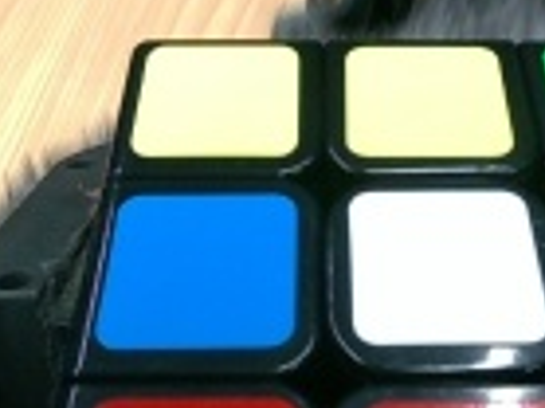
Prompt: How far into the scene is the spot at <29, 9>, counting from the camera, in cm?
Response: 35.1 cm.

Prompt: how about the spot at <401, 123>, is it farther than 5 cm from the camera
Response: Yes.

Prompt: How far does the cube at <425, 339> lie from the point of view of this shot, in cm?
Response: 7.0 cm.

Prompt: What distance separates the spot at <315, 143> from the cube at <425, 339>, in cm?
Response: 2.4 cm.

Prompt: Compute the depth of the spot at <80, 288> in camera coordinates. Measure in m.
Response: 0.077 m.

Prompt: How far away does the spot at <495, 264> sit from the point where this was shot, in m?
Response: 0.074 m.

